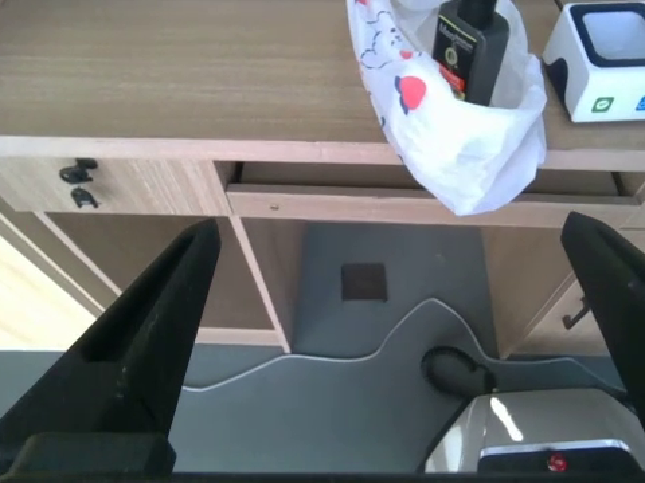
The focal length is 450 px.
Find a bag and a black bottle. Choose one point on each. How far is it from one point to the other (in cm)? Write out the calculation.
Bag: pixel (469, 146), depth ≈ 34.3 cm
Black bottle: pixel (472, 35), depth ≈ 37.5 cm
Difference in the image plane ≈ 10.4 cm
Depth difference = 37.5 − 34.3 = 3.2 cm
Distance = √(difference in the image plane² + depth difference²) = √(10.4² + 3.2²) = 10.9 cm
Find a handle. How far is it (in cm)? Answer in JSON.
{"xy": [570, 321], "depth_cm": 75.9}
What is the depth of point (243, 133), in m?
0.44
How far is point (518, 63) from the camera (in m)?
0.43
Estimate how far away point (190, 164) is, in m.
0.49
